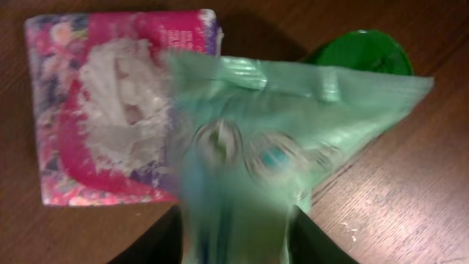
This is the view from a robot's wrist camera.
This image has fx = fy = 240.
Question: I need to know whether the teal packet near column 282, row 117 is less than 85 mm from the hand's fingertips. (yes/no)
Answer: yes

